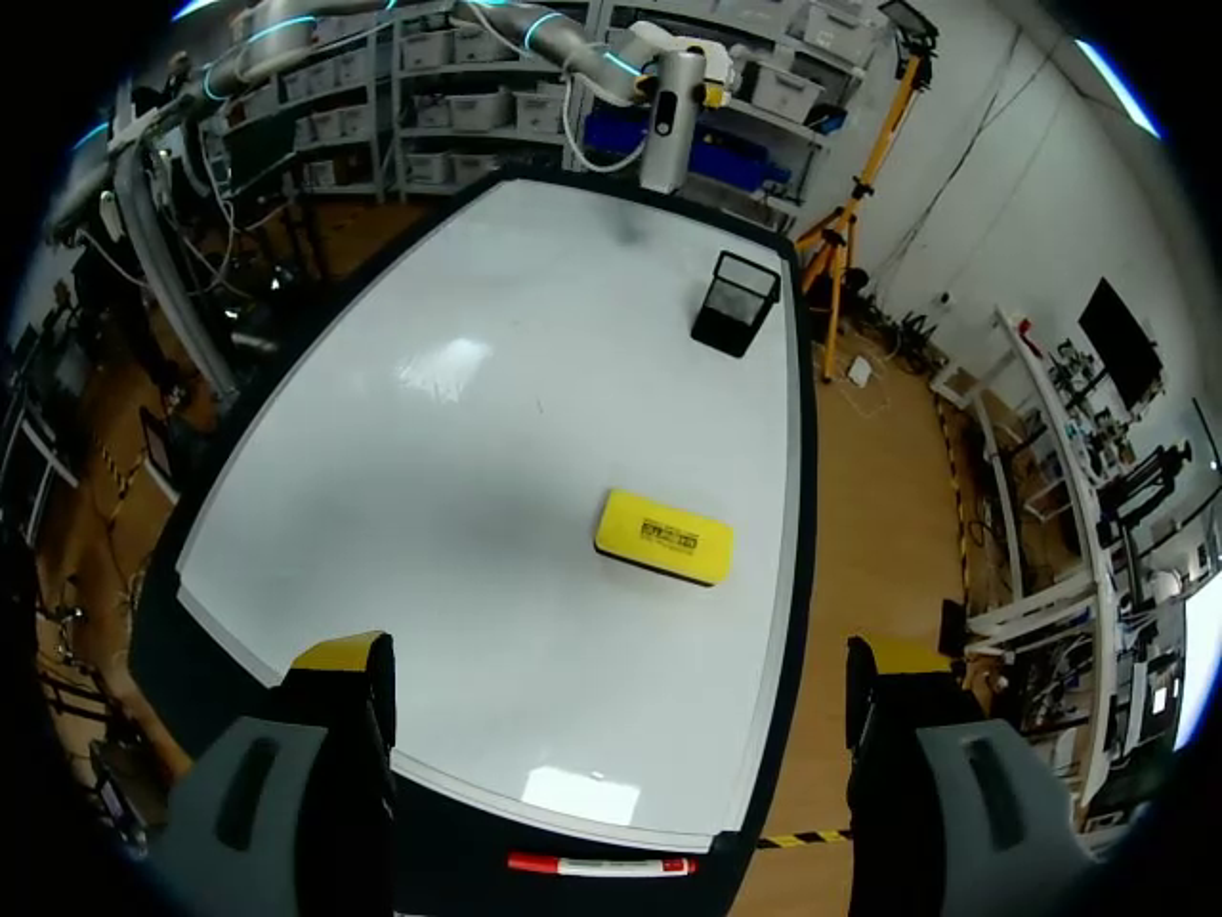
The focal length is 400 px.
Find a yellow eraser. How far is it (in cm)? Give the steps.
Position in the image: (676, 543)
Endpoints: (602, 518), (729, 560)
Span in pixels = sqrt((729 - 602)^2 + (560 - 518)^2) = 134 px
True span: about 10.6 cm
Distance = focal length * true span / span in pixels = 400 * 10.6 / 134 = 31.6 cm
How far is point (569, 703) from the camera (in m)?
0.26
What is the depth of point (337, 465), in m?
0.31
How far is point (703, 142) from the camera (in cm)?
135.9
